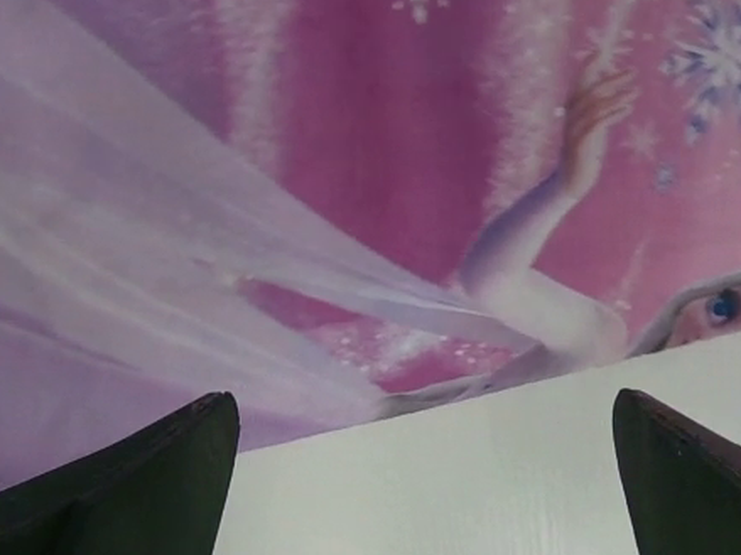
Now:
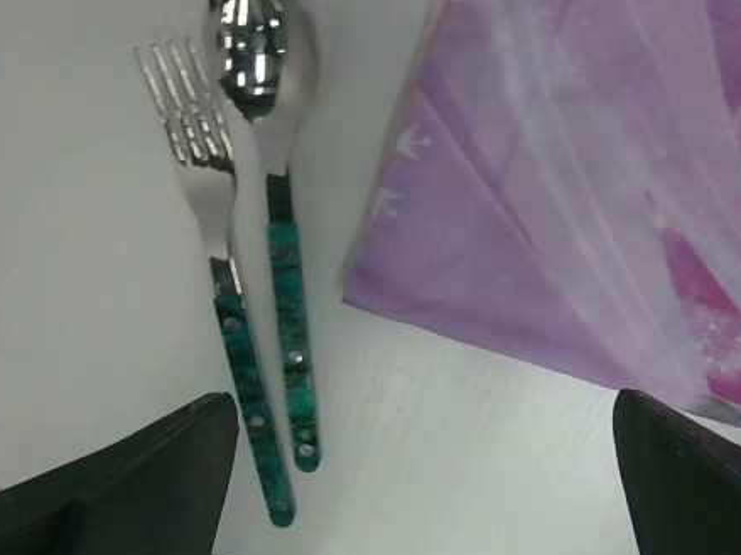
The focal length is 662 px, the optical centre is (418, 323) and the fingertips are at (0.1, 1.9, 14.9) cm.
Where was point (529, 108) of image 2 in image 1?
[24, 247]
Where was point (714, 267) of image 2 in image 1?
[309, 289]
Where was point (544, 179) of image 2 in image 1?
[87, 302]
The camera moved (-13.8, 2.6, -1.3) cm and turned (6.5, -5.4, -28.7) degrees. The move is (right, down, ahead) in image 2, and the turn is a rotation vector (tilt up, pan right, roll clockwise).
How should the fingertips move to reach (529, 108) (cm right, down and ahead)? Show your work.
Match in image 1: (24, 247)
Lens distortion: small
Without the rotation = (24, 247) rotated by (-6.5, 5.4, 28.7) degrees = (169, 168)
Shift in x = 169 - 529 = -360 px
Pixels from centre = 169 - 418 = -249 px
Depth = (focal length * move right - pixels from centre * move ahead) / shift = (662 * (-13.8) - (-249) * (-1.3)) / (-360) = (-9135.6 - 323.7) / (-360) = -9459.3 / (-360) = 26.3 cm
Right of the camera = (x - centre x) * depth / focal length = (529 - 418) * 26.3 / 662 = 4.4 cm
Down from the camera = (y - centre y) * depth / focal length = (108 - 323) * 26.3 / 662 = -8.5 cm
From the fingertips = (right, down, depth) - fingertips = (4.4, -8.5, 26.3) - (0.1, 1.9, 14.9) = (4.3, -10.4, 11.4) cm
Between the fingers? no
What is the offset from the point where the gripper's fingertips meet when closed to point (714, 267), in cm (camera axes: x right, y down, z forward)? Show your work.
Match in image 1: (309, 289)
Lens distortion: small
Without the rotation = (309, 289) rotated by (-6.5, 5.4, 28.7) degrees = (381, 329)
Shift in x = 381 - 714 = -333 px
Pixels from centre = 381 - 418 = -37 px
Depth = (focal length * move right - pixels from centre * move ahead) / shift = (662 * (-13.8) - (-37) * (-1.3)) / (-333) = (-9135.6 - 48.1) / (-333) = -9183.7 / (-333) = 27.6 cm
Right of the camera = (x - centre x) * depth / focal length = (714 - 418) * 27.6 / 662 = 12.3 cm
Down from the camera = (y - centre y) * depth / focal length = (267 - 323) * 27.6 / 662 = -2.3 cm
From the fingertips = (right, down, depth) - fingertips = (12.3, -2.3, 27.6) - (0.1, 1.9, 14.9) = (12.2, -4.2, 12.7) cm
Between the fingers? no
